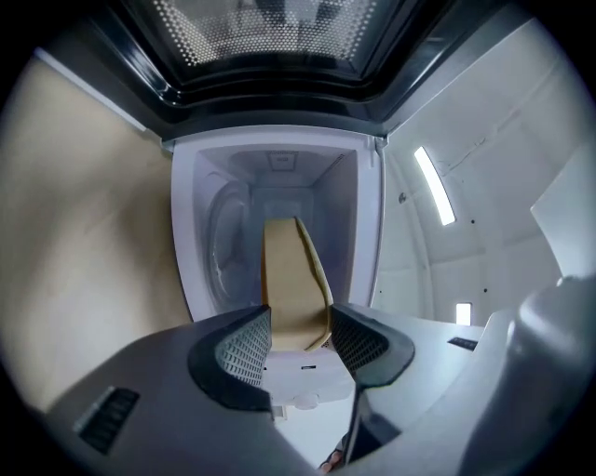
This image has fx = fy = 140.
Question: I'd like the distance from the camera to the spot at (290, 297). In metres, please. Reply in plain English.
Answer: The camera's distance to the spot at (290, 297) comes out to 0.096 m.

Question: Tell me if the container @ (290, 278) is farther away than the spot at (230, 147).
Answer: nope

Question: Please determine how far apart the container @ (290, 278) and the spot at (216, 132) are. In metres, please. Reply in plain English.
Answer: The container @ (290, 278) and the spot at (216, 132) are 0.161 m apart.

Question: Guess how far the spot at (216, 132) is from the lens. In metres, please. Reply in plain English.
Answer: The range from the camera to the spot at (216, 132) is 0.113 m.

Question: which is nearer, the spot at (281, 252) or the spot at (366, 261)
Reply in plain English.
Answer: The nearer to the camera, of the spot at (281, 252) and the spot at (366, 261), is the spot at (281, 252).

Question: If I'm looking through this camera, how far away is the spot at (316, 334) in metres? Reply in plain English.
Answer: The spot at (316, 334) has a depth from the camera of 0.093 m.

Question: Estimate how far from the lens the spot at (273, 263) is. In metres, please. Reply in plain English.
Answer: The depth of the spot at (273, 263) is 0.107 m.

